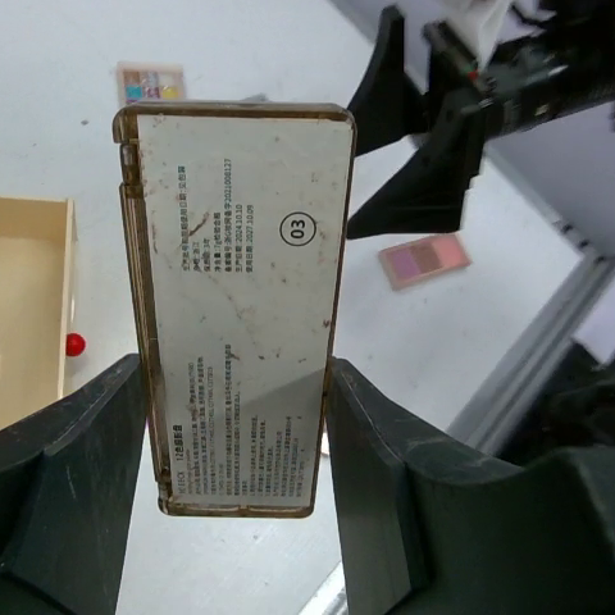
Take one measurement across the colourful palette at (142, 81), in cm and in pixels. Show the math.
True size: about 7.0 cm
Edge pixels: (118, 84), (182, 78)
Apparent size = sqrt((182 - 118)^2 + (84 - 78)^2) = 64 px
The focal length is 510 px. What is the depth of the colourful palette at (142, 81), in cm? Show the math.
Distance = focal length * true size / apparent size = 510 * 7.0 / 64 = 55.8 cm
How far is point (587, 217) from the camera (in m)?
0.671
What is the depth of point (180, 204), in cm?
11.2
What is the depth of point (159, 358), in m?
0.132
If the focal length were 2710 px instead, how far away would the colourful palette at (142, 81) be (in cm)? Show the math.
Distance = focal length * true size / apparent size = 2710 * 7.0 / 64 = 296.4 cm
